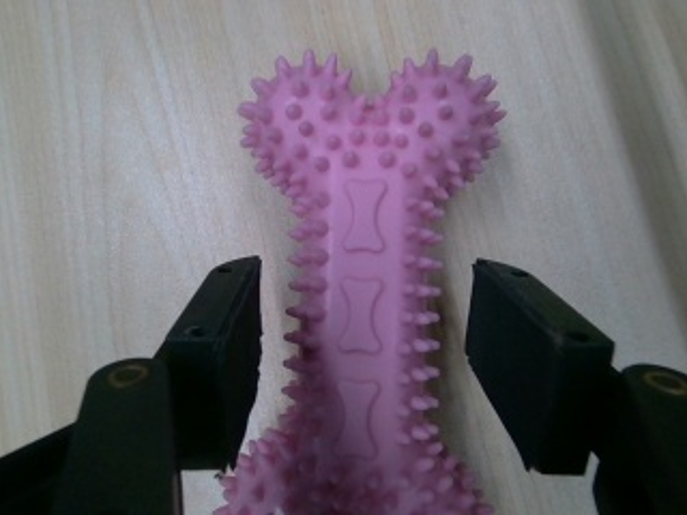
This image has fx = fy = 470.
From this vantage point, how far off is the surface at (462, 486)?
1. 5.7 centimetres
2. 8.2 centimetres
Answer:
2. 8.2 centimetres
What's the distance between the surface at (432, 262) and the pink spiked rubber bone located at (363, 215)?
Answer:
1.8 centimetres
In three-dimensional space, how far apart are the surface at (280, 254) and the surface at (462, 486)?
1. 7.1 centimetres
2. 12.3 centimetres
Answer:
1. 7.1 centimetres
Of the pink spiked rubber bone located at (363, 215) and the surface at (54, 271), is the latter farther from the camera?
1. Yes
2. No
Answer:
1. Yes
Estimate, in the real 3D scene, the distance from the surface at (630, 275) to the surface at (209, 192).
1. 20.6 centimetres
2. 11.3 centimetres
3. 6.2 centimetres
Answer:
2. 11.3 centimetres
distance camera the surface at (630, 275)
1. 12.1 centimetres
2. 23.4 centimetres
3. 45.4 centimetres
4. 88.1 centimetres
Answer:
1. 12.1 centimetres
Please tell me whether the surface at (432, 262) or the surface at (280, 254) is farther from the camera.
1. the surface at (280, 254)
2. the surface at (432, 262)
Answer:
1. the surface at (280, 254)
